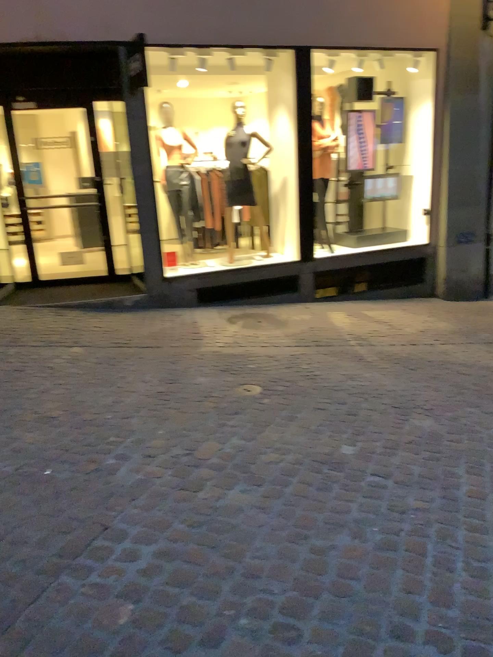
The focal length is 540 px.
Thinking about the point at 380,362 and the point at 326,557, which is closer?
the point at 326,557

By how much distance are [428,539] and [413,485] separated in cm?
41

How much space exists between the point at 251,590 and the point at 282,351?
3029 millimetres

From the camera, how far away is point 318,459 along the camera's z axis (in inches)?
107

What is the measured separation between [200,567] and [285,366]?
248 cm

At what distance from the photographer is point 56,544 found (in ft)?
6.63

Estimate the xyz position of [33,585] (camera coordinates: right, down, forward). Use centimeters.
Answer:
(-71, 88, 182)

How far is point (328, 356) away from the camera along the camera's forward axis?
4641mm

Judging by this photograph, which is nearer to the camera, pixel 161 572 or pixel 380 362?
pixel 161 572

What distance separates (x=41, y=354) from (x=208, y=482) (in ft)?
8.24

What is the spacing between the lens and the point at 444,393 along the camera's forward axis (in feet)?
12.3

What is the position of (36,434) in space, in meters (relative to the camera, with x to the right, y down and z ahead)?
(-1.14, 0.61, 2.95)

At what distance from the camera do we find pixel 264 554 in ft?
6.47

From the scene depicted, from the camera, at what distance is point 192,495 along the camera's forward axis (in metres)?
2.36

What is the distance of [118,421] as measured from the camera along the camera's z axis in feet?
10.3

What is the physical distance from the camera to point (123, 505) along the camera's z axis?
7.43 ft

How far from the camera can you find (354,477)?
2545 millimetres

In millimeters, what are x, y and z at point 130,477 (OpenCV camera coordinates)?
(-525, 716, 2494)

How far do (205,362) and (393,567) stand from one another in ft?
8.69

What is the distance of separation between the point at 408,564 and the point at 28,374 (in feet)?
9.80
